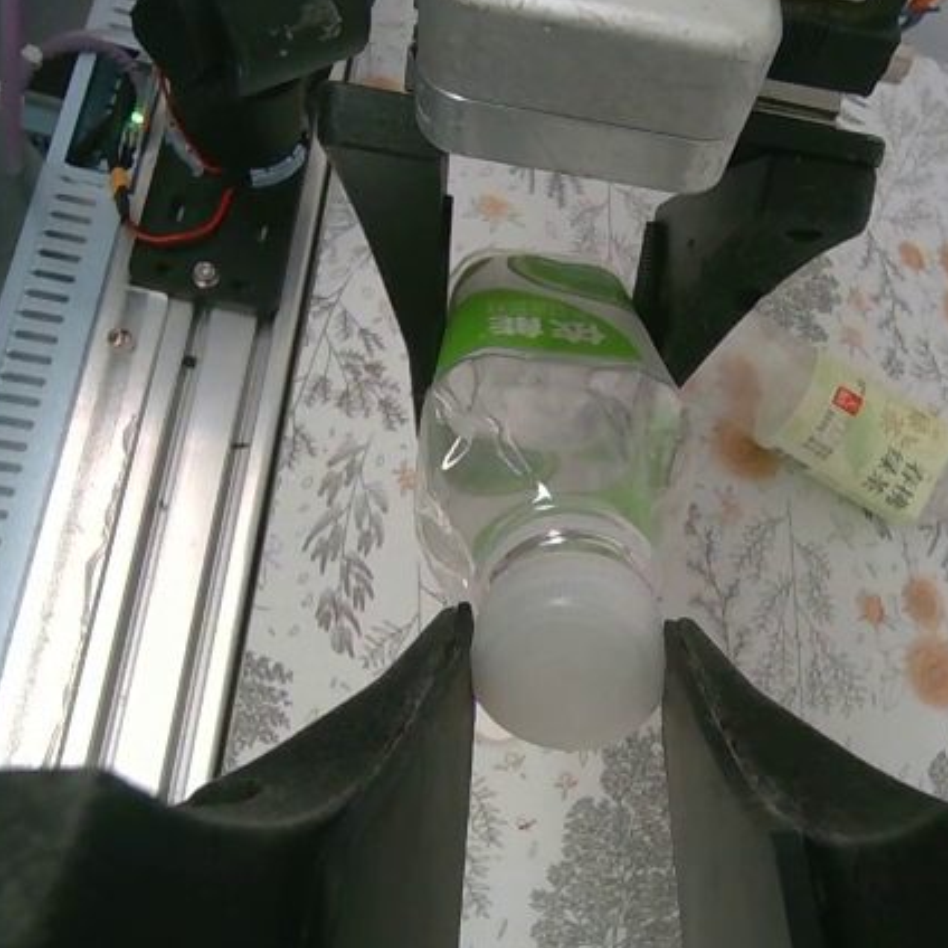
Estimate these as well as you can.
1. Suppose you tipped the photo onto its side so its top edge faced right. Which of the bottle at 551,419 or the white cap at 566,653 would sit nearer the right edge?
the bottle
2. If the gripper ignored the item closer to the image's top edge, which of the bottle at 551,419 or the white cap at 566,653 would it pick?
the white cap
